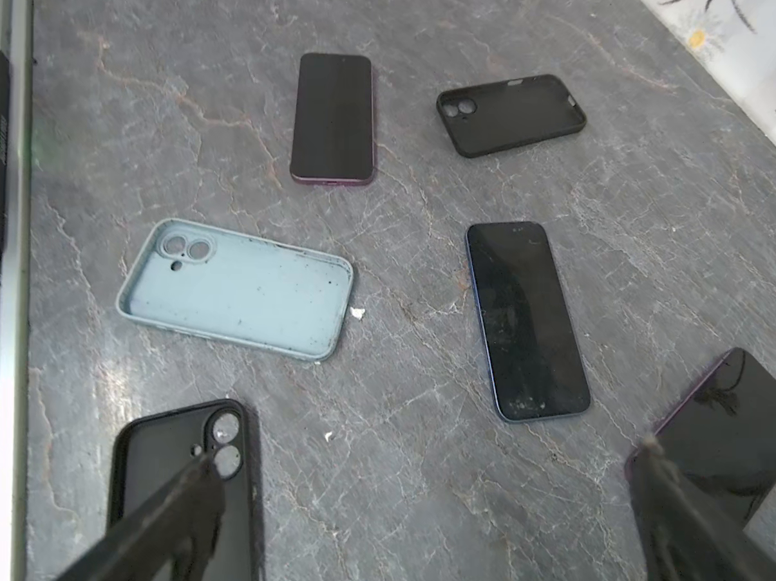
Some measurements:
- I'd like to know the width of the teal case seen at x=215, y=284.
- 7.7 cm.
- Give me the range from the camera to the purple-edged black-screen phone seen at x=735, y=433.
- 31.2 cm.
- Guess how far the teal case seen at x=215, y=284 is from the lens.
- 31.7 cm.
